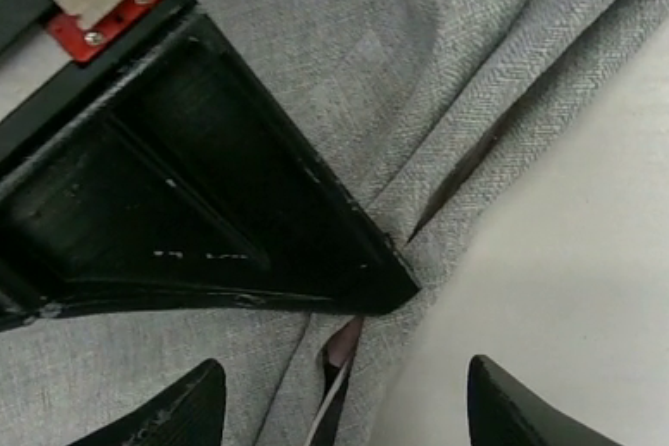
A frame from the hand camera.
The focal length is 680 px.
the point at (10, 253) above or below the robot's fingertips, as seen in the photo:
above
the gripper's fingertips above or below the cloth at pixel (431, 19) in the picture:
below
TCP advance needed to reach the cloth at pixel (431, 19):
6 cm
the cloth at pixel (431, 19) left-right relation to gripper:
right
